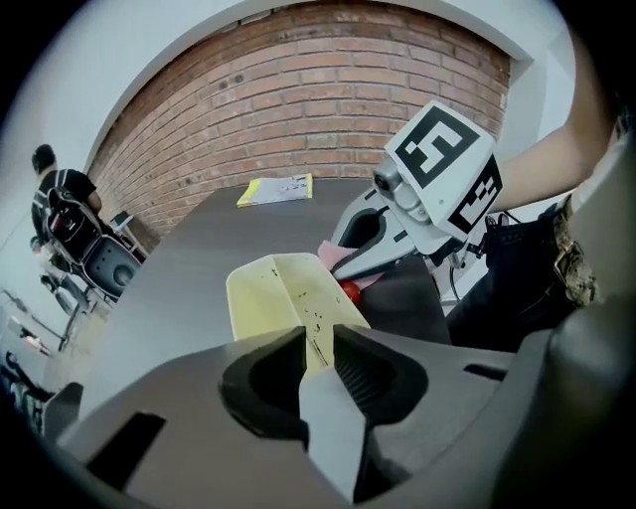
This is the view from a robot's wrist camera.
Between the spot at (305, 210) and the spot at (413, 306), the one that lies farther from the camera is the spot at (305, 210).
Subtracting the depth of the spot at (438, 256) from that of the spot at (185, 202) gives 627 mm.
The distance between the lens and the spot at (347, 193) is 478 mm.
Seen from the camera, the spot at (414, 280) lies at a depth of 233 mm.
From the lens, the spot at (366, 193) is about 161 mm away.
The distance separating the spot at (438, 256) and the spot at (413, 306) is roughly 129 mm.
